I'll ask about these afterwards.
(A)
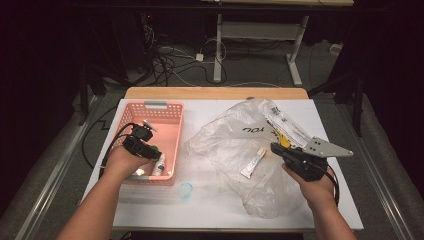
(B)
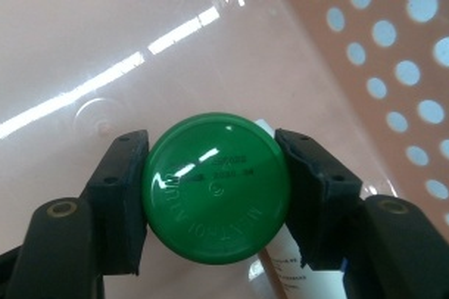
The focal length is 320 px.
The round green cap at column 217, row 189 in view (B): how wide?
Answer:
about 4.2 centimetres
